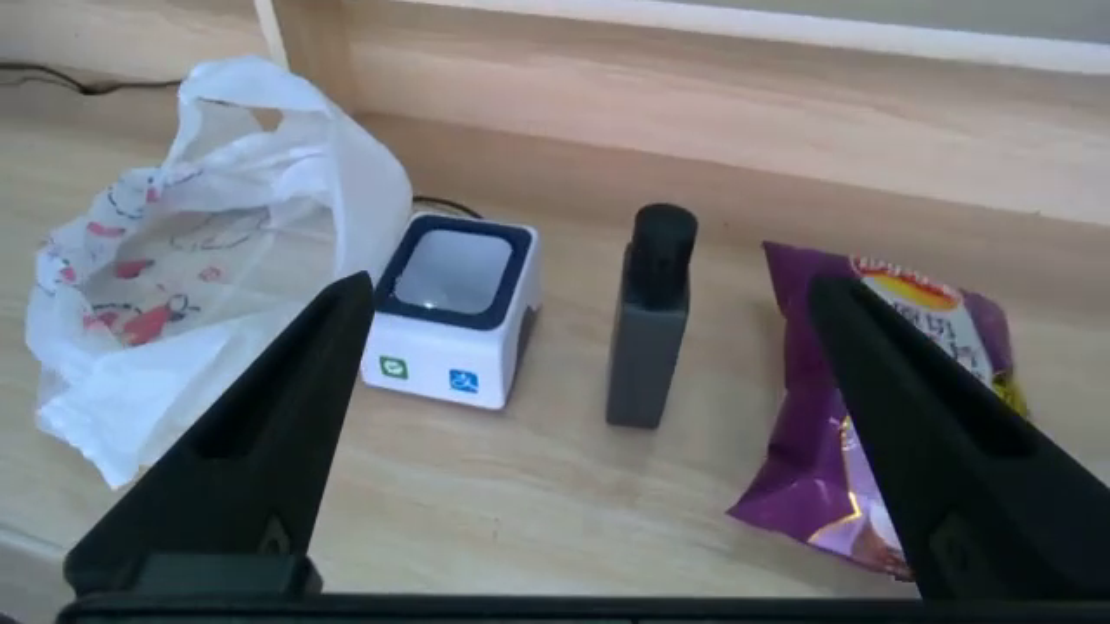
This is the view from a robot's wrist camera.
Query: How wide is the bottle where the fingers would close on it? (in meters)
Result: Around 0.03 m.
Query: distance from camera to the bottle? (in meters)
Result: Around 0.31 m.
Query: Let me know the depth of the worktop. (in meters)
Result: Around 0.33 m.
